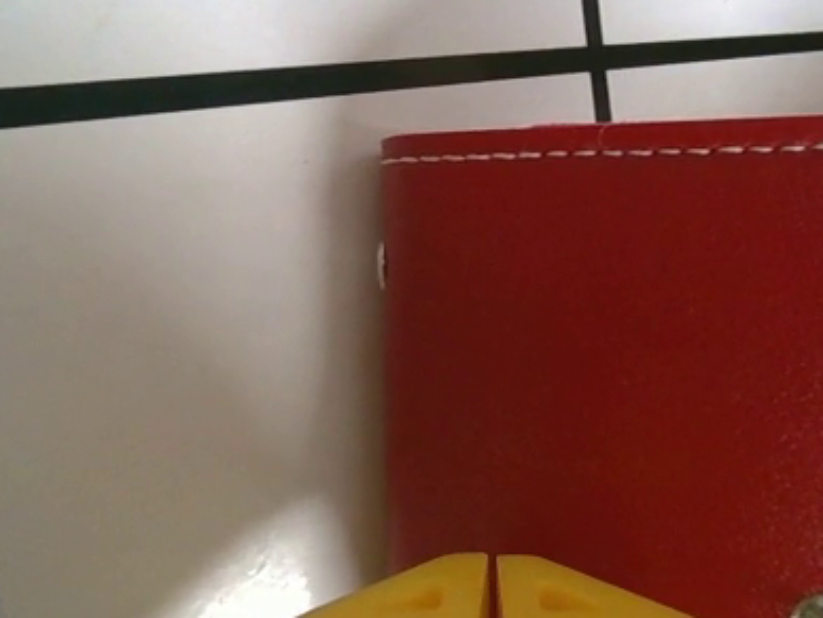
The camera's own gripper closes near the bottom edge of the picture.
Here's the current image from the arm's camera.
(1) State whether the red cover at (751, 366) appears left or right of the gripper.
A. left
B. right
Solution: B.
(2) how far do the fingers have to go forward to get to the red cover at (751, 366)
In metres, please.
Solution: 0.007 metres
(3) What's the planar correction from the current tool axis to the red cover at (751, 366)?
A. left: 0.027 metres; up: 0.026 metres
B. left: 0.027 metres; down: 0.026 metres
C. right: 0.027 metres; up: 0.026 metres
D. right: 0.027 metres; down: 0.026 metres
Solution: C.
